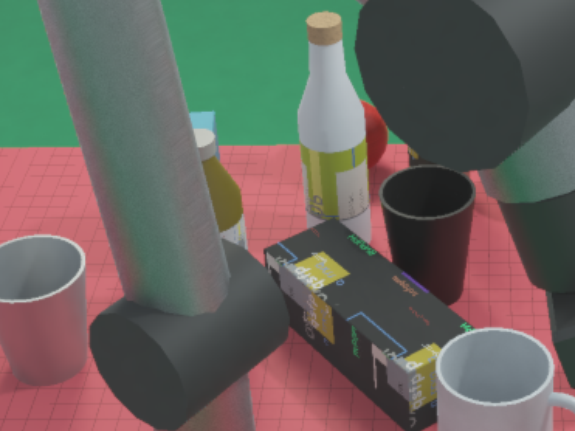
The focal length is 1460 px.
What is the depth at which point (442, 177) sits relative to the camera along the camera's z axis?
1280mm

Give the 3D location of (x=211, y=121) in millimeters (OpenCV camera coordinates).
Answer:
(-76, -94, 1467)

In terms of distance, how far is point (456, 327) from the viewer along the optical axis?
1.158m

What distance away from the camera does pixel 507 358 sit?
3.654 feet

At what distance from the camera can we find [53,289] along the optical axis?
1272mm

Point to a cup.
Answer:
[44, 323]

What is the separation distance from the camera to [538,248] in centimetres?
67.4

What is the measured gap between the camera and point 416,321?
1.168 m

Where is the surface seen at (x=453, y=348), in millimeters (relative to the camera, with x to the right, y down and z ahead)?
(125, 100, 1096)

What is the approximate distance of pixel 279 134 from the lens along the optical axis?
2.973 m

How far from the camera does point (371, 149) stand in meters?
1.433

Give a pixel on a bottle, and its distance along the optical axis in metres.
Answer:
[332, 134], 1.284 metres
